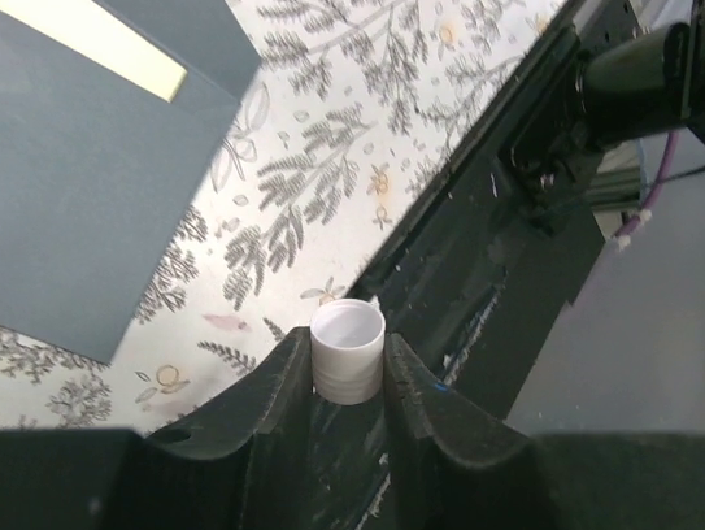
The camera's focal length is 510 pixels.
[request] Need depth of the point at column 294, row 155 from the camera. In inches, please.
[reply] It's 8.5 inches away.
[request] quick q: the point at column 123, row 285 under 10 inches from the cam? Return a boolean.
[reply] true
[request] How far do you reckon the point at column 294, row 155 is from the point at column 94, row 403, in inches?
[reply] Approximately 4.8 inches.
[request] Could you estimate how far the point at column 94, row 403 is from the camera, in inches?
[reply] Roughly 6.6 inches.
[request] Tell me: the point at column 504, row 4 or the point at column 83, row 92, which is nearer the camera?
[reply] The point at column 83, row 92 is nearer.
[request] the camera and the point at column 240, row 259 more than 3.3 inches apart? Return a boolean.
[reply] true
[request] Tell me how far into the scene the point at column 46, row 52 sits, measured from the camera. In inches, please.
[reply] Looks like 6.4 inches.
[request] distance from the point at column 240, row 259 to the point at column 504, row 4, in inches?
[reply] They're about 9.0 inches apart.
